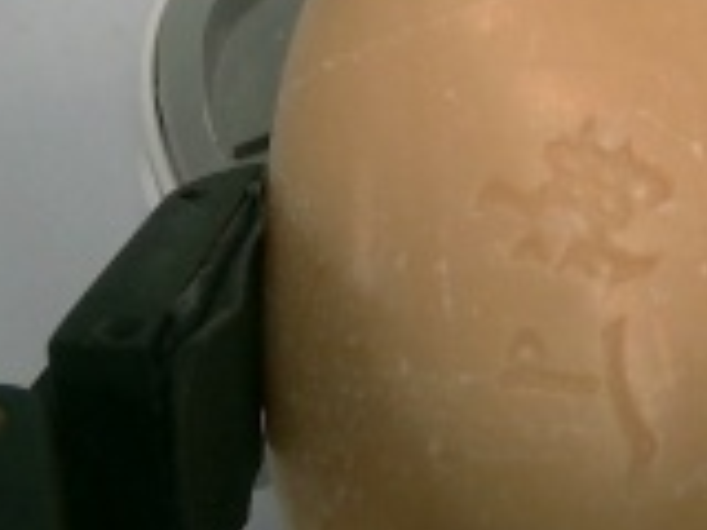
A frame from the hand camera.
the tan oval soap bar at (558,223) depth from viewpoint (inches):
3.0
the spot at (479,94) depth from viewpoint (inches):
3.1
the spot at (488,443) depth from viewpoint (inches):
3.0
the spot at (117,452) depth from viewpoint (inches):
2.9
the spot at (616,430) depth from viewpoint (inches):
2.9
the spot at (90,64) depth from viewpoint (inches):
7.3
